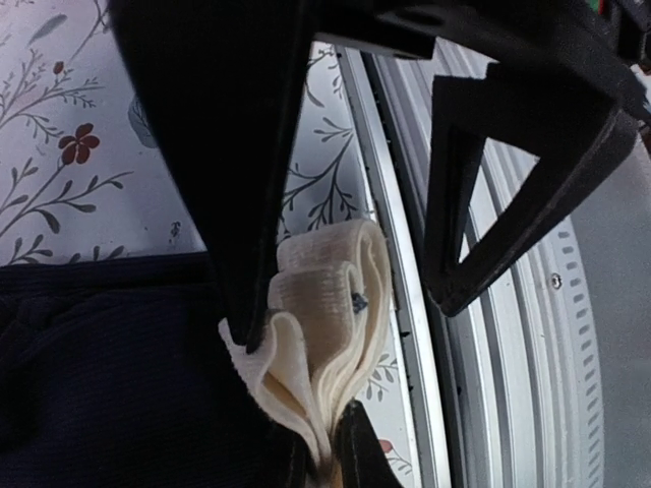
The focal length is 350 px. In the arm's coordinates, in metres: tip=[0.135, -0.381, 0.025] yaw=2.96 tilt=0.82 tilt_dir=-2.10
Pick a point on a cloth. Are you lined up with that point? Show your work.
Cloth: pixel (317, 356)
Spot straight below the gripper: (323, 414)
Gap right in the picture ≈ -0.006 m
Gap up in the picture ≈ 0.018 m
Picture right, in the arm's axes = (cos(yaw), sin(yaw)) = (cos(2.96), sin(2.96)) = (-0.984, 0.181)
Picture up, in the arm's axes = (-sin(yaw), cos(yaw)) = (-0.181, -0.984)
Move = gap right × picture right + gap up × picture up = -0.006 × (-0.984, 0.181) + 0.018 × (-0.181, -0.984) = (0.003, -0.019) m
Goal = tip + move = (0.135, -0.381) + (0.003, -0.019) = (0.138, -0.400) m
Length of the move = √(0.003² + (-0.019)²) = 0.019 m
Lined up (within 0.02 m)? 0.019 < 0.02, so yes
